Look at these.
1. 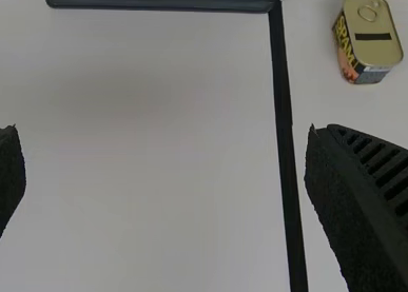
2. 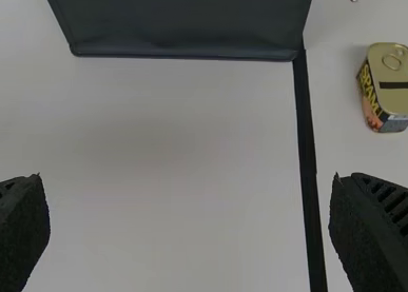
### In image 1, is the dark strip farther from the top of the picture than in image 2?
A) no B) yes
A) no

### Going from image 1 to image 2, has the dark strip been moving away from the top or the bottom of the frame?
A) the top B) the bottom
A) the top

